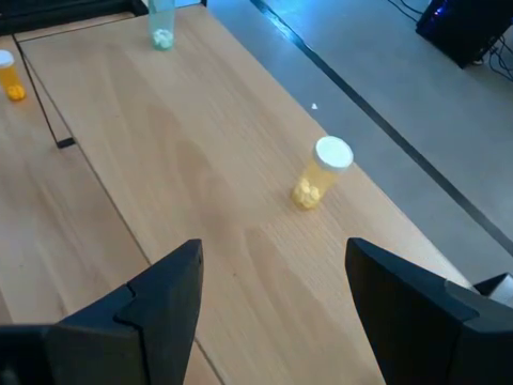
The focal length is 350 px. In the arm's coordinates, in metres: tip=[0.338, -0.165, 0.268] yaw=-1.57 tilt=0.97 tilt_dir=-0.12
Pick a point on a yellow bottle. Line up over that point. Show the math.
Yellow bottle: at (317, 171)
Spot straight below the gripper: (227, 339)
Error right in the image ≈ 0.053 m
Error up in the image ≈ 0.102 m
Image right, in the arm's axes = (cos(yaw), sin(yaw)) = (cos(-1.57), sin(-1.57)) = (0.001, -1.000)
Image up, in the arm's axes = (-sin(yaw), cos(yaw)) = (1.000, 0.001)
Move = error right × image right + error up × image up = 0.053 × (0.001, -1.000) + 0.102 × (1.000, 0.001) = (0.102, -0.053) m
Goal = tip + move = (0.338, -0.165) + (0.102, -0.053) = (0.440, -0.218) m
Distance to move = √(0.102² + (-0.053)²) = 0.115 m
Lined up before moving (within 0.02 m)? 0.115 ≥ 0.02, so no
